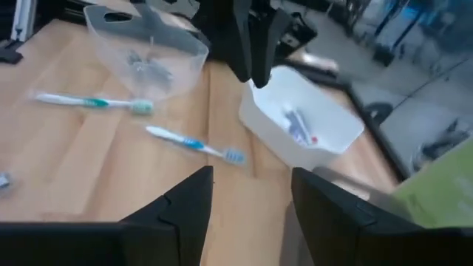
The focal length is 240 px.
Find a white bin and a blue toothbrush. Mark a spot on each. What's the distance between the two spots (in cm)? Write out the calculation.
White bin: pixel (334, 125), depth ≈ 45.4 cm
Blue toothbrush: pixel (232, 155), depth ≈ 36.7 cm
Difference across the image ≈ 19.9 cm
Depth difference = 45.4 - 36.7 = 8.7 cm
Straight-line distance = √(difference across the image² + depth difference²) = √(19.9² + 8.7²) = 21.7 cm
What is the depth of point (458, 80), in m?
3.605
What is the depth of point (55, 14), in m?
0.488
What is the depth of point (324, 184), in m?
0.085
